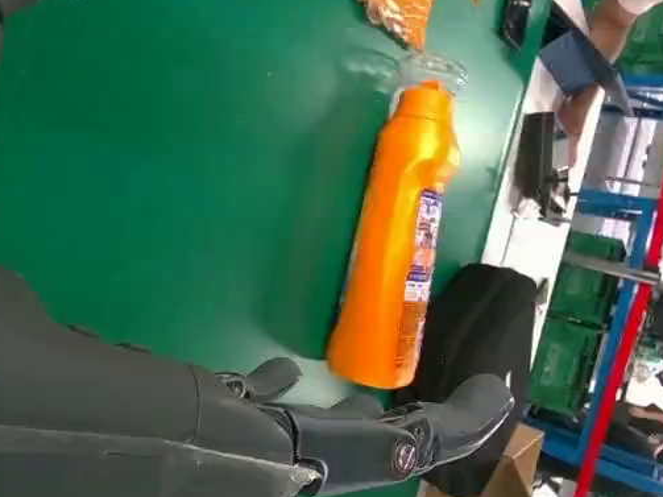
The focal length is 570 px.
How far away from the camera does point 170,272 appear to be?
0.37 metres

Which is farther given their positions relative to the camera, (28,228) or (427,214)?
(427,214)

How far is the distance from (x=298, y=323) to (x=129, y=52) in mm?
259

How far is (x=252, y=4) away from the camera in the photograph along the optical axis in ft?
1.24

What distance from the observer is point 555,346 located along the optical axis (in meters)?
2.52

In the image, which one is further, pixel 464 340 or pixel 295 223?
pixel 464 340

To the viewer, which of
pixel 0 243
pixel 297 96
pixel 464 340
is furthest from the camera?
pixel 464 340

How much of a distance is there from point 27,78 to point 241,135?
0.473ft

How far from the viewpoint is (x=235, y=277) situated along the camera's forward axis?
417 millimetres

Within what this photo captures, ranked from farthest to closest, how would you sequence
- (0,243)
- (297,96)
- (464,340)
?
(464,340) > (297,96) > (0,243)

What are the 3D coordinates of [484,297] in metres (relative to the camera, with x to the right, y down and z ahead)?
(0.187, 0.060, 0.681)

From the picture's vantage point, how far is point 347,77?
18.75 inches

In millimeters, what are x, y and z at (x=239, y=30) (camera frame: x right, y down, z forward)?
(-58, -139, 372)

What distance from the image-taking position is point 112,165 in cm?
32.0

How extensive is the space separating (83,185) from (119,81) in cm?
5.9

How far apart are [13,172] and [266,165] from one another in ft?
0.58

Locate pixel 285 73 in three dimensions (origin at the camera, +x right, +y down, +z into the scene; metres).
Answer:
(-0.032, -0.126, 0.415)

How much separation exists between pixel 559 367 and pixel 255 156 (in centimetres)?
245.0

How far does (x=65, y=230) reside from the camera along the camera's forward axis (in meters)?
0.30

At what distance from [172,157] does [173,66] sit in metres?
0.05

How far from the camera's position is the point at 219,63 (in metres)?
0.36

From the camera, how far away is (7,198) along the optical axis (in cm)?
27.8
